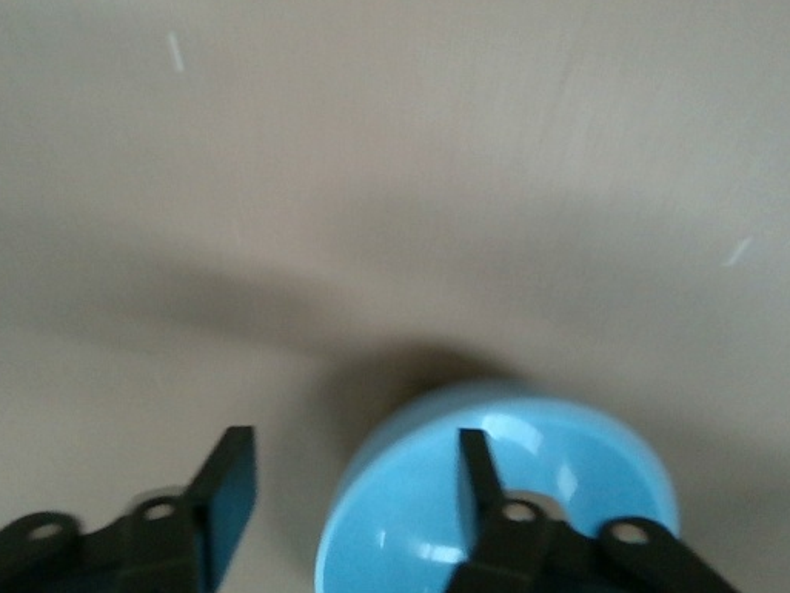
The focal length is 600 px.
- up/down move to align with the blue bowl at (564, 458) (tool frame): 2.2 cm down
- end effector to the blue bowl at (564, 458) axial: 6.5 cm
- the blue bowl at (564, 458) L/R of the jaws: Right
